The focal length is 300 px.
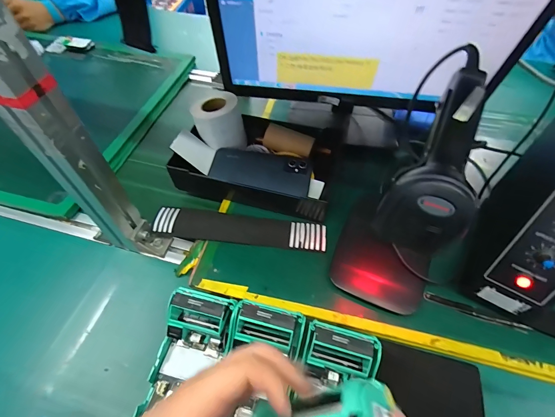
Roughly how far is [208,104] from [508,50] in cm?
43.7

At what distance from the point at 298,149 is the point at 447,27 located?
25.7cm

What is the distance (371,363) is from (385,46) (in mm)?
415

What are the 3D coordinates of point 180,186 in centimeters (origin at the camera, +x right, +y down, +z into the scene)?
(-15.9, -3.6, 49.3)

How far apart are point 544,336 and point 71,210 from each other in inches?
26.67

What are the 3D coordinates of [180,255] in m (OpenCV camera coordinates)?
(-0.148, 0.072, 0.457)

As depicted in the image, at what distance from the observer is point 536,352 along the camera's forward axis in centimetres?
35.3

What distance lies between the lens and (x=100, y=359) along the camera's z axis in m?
0.365

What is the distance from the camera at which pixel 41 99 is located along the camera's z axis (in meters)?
0.258

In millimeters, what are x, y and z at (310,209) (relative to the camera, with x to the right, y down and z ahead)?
(52, 1, 468)

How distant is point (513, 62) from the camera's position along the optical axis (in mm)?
419

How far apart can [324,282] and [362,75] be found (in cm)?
33.0

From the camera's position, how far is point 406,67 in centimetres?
45.1

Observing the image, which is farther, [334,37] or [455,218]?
[334,37]

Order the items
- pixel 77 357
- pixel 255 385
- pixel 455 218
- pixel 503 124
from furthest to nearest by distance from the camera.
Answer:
pixel 503 124 > pixel 77 357 > pixel 455 218 > pixel 255 385

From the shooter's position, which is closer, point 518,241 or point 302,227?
point 518,241

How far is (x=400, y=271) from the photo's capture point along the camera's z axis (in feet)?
1.273

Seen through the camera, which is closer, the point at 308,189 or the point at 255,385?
the point at 255,385

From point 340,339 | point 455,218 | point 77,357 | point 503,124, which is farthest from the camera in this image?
point 503,124

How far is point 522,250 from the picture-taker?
12.55 inches

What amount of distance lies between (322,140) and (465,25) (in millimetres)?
245

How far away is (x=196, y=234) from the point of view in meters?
0.458

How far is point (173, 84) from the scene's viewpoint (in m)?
0.685
